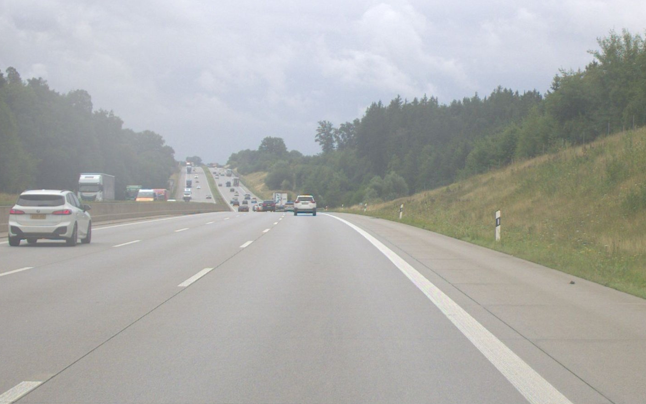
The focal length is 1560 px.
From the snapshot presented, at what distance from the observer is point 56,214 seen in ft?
132

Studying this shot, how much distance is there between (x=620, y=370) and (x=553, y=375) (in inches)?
29.9

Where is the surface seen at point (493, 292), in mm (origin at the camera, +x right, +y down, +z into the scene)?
(2571, 1365, 23560)

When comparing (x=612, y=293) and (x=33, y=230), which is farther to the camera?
(x=33, y=230)

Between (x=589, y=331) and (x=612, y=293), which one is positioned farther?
(x=612, y=293)

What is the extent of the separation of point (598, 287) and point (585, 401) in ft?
45.0

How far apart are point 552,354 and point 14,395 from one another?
530 cm

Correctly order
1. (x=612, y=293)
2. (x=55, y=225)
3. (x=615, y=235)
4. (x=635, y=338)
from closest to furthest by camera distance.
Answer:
(x=635, y=338)
(x=612, y=293)
(x=55, y=225)
(x=615, y=235)

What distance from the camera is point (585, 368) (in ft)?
44.2

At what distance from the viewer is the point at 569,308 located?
20.4 metres

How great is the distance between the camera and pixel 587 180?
7740 cm

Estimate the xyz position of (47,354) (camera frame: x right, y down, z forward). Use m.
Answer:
(-2.51, 1.39, 14.32)

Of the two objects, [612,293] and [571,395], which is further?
[612,293]

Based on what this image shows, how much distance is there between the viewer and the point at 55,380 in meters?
12.5

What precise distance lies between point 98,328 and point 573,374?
6039 mm

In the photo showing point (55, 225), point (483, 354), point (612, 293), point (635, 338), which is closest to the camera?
point (483, 354)

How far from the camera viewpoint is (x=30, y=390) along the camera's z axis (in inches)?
463

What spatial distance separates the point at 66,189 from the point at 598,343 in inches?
1075

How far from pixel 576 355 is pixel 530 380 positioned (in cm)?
206

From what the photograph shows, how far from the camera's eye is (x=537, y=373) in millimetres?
13096

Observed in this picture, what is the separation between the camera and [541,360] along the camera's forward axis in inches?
552

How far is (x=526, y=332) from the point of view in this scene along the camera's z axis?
17.0 metres

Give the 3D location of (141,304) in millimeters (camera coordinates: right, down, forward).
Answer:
(-2387, 1336, 20541)
